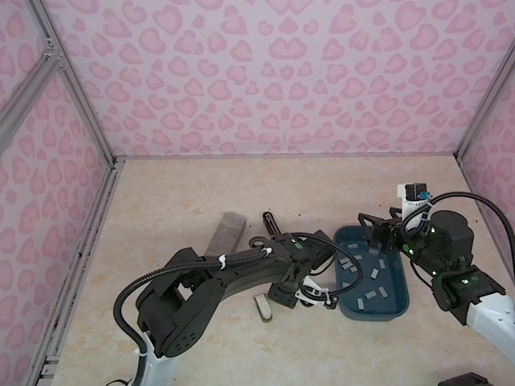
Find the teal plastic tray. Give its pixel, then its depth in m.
(380, 292), 0.922 m
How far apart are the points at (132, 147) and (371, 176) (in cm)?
80.2
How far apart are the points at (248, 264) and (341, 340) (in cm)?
41.8
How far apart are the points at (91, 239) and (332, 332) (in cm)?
71.0
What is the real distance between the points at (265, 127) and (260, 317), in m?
0.592
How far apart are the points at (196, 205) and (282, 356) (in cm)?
49.8
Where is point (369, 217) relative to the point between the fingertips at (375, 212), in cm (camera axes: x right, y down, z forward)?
-3.0, 0.6, -6.0
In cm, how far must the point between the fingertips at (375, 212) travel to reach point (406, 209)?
10.7
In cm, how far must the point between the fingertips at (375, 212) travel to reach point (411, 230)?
11.5
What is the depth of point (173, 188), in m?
1.154
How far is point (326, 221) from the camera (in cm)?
106.8
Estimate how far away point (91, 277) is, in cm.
96.0
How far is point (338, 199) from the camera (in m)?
1.130
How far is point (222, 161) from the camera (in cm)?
123.4
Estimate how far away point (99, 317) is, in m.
0.892
